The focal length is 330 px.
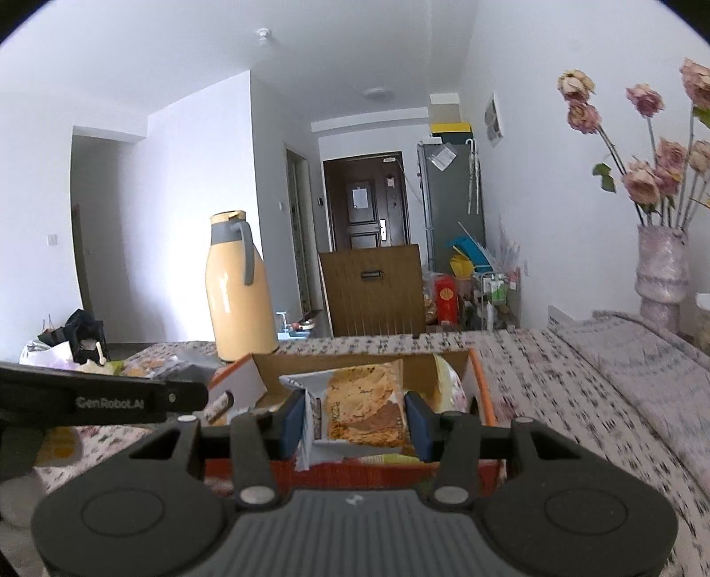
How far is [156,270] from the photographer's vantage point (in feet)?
10.01

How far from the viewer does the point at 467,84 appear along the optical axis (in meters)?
2.42

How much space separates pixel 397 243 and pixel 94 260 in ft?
14.09

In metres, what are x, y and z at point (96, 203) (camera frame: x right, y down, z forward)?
(-3.265, -1.464, 2.975)

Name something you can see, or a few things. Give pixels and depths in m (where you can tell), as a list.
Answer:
- cookie packet (362,406): 0.138 m
- yellow thermos jug (240,289): 0.629 m
- folded cloth (644,360)

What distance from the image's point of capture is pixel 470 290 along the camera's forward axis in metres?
2.31

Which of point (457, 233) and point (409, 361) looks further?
point (457, 233)

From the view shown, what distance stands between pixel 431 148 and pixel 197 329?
293.4 cm

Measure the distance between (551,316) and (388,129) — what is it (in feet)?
13.19

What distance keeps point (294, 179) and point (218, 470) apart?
4.04 m

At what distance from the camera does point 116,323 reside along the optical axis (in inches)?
132.64

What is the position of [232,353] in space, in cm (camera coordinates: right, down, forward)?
(-25.9, 6.9, 65.4)

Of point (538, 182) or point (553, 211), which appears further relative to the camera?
point (538, 182)

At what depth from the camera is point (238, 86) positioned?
7.840ft

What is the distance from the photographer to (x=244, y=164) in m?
2.61

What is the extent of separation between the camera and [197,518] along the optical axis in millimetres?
45

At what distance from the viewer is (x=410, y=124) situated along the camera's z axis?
4.17 meters

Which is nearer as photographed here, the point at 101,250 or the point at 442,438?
the point at 442,438
